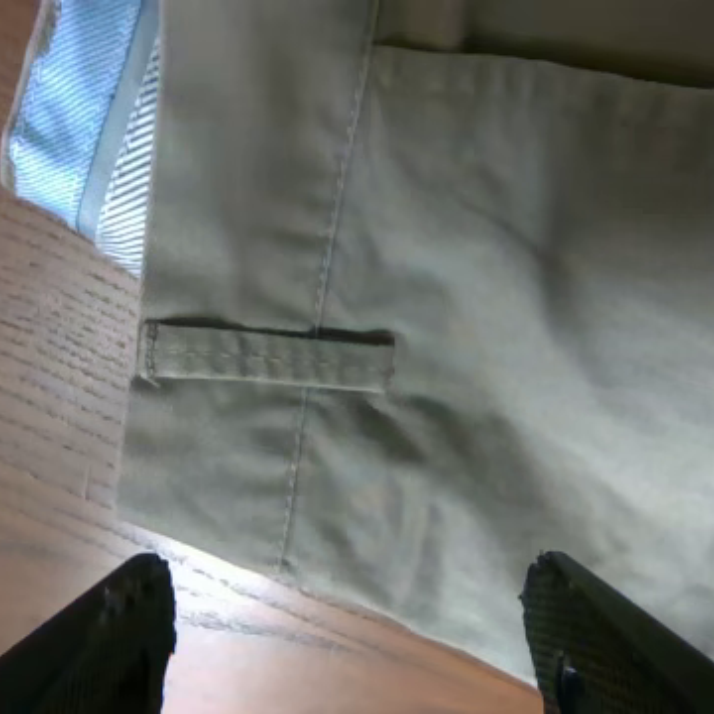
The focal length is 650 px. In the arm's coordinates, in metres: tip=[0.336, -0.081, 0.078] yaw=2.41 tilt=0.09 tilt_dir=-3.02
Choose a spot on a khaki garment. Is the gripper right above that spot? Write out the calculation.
Khaki garment: at (560, 300)
Going straight down, the gripper lands at: (331, 359)
Gap right in the picture ≈ 0.060 m
Gap up in the picture ≈ 0.017 m
Picture right, in the arm's axes = (cos(yaw), sin(yaw)) = (cos(2.41), sin(2.41)) = (-0.744, 0.668)
Picture up, in the arm's axes = (-sin(yaw), cos(yaw)) = (-0.668, -0.744)
Move = gap right × picture right + gap up × picture up = 0.060 × (-0.744, 0.668) + 0.017 × (-0.668, -0.744) = (-0.056, 0.027) m
New position = tip + move = (0.336, -0.081) + (-0.056, 0.027) = (0.280, -0.054) m
Distance to move = √((-0.056)² + 0.027²) = 0.062 m
Lined up (within 0.02 m)? 0.062 ≥ 0.02, so no
